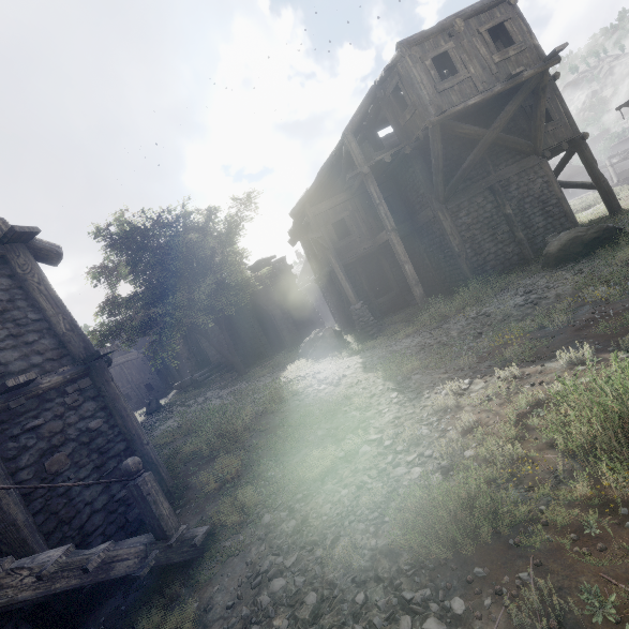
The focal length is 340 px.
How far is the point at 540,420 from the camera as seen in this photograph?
14.8 feet

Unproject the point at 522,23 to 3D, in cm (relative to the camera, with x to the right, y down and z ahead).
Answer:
(756, -1059, 1287)

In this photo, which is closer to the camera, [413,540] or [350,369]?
[413,540]

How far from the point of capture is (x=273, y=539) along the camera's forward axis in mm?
4828

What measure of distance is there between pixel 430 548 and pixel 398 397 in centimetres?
447

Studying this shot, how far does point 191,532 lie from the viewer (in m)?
5.62

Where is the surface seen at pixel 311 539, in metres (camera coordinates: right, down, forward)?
(-0.04, 2.97, 4.46)

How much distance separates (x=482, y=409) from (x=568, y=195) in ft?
208

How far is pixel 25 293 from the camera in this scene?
696cm

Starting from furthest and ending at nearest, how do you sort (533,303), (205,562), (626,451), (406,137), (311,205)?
(311,205) > (406,137) > (533,303) > (205,562) > (626,451)

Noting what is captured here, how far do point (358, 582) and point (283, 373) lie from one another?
11.6 m

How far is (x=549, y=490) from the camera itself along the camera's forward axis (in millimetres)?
3501

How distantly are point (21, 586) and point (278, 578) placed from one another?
2709mm

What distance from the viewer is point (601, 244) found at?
11.2 meters

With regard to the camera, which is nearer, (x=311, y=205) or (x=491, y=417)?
(x=491, y=417)

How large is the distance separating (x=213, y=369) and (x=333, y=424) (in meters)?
20.4

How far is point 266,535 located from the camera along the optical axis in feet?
16.4

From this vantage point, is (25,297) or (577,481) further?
(25,297)

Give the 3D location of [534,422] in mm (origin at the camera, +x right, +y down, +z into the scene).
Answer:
(2949, 1458, 4623)

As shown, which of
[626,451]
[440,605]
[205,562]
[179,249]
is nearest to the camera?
[440,605]

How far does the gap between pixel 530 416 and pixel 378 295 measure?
704 inches

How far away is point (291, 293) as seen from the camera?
27.5m

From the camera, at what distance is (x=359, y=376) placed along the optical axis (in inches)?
393
